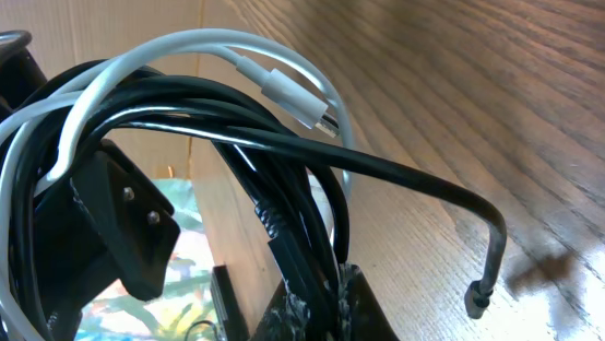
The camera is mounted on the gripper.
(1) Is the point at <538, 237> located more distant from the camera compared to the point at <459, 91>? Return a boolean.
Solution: False
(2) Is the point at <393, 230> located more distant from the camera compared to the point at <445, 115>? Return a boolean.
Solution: True
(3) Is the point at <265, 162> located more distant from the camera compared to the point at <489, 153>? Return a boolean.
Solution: False
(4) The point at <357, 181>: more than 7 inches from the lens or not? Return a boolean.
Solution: True
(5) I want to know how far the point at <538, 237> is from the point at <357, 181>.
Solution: 5.1 inches
